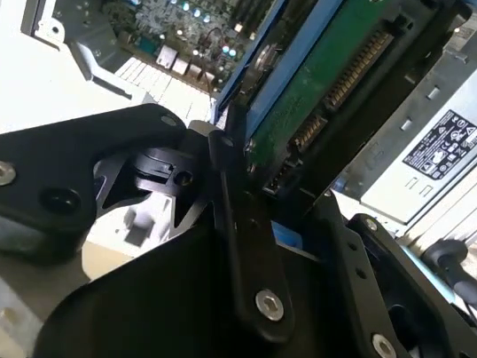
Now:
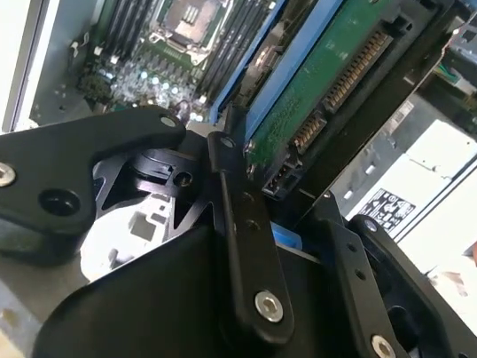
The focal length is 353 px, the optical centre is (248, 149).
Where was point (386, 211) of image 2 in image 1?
[452, 140]
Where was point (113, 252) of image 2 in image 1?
[130, 215]
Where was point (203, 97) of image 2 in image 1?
[238, 25]
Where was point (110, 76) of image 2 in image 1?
[136, 2]
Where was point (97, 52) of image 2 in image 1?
out of view
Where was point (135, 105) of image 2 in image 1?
[162, 36]
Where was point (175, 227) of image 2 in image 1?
on the gripper
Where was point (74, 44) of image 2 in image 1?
out of view
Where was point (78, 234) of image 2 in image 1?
on the gripper
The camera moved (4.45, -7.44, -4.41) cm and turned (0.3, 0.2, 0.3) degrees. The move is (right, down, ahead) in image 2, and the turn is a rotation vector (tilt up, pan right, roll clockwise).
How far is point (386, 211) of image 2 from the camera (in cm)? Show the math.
Same point in image 1: (452, 140)
Lens distortion: small
Corrected for the turn = (452, 140) rotated by (-0.3, -0.2, -0.3) degrees = (450, 141)
Parallax in y = 141 - 211 = -70 px
Pixels from centre = 141 - 149 = -8 px
Depth = (focal length * move down - pixels from centre * move ahead) / parallax = (353 * (-7.44) - (-8) * (-4.41)) / (-70) = (-2626.32 - 35.28) / (-70) = -2661.6 / (-70) = 38.0 cm
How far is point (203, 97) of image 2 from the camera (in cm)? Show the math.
Same point in image 1: (238, 25)
Lens distortion: small
Corrected for the turn = (238, 25) rotated by (-0.3, -0.2, -0.3) degrees = (236, 27)
Parallax in y = 27 - 97 = -70 px
Pixels from centre = 27 - 149 = -122 px
Depth = (focal length * move down - pixels from centre * move ahead) / parallax = (353 * (-7.44) - (-122) * (-4.41)) / (-70) = (-2626.32 - 538.02) / (-70) = -3164.34 / (-70) = 45.2 cm
